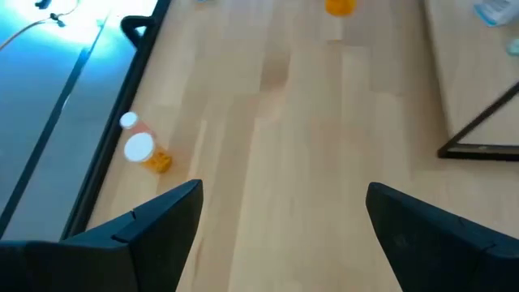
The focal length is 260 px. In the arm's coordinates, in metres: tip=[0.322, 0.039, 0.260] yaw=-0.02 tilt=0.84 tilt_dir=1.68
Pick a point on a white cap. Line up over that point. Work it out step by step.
White cap: pixel (139, 146)
Spot straight below the gripper: (298, 256)
Offset right in the picture ≈ -0.215 m
Offset up in the picture ≈ 0.142 m
Picture right, in the arm's axes = (cos(yaw), sin(yaw)) = (cos(-0.02), sin(-0.02)) = (1.000, -0.020)
Picture up, in the arm's axes = (-sin(yaw), cos(yaw)) = (0.020, 1.000)
Move = offset right * picture right + offset up * picture up = -0.215 * (1.000, -0.020) + 0.142 * (0.020, 1.000) = (-0.212, 0.146) m
New position = tip + move = (0.322, 0.039) + (-0.212, 0.146) = (0.110, 0.185) m
Distance to move = sqrt((-0.212)^2 + 0.146^2) = 0.257 m
Lined up already (within 0.02 m)? 0.257 >= 0.02, so no
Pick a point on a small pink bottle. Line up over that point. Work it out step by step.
Small pink bottle: pixel (130, 122)
Spot straight below the gripper: (298, 256)
Offset right in the picture ≈ -0.241 m
Offset up in the picture ≈ 0.187 m
Picture right, in the arm's axes = (cos(yaw), sin(yaw)) = (cos(-0.02), sin(-0.02)) = (1.000, -0.020)
Picture up, in the arm's axes = (-sin(yaw), cos(yaw)) = (0.020, 1.000)
Move = offset right * picture right + offset up * picture up = -0.241 * (1.000, -0.020) + 0.187 * (0.020, 1.000) = (-0.237, 0.192) m
New position = tip + move = (0.322, 0.039) + (-0.237, 0.192) = (0.085, 0.231) m
Distance to move = sqrt((-0.237)^2 + 0.192^2) = 0.305 m
Lined up already (within 0.02 m)? 0.305 >= 0.02, so no
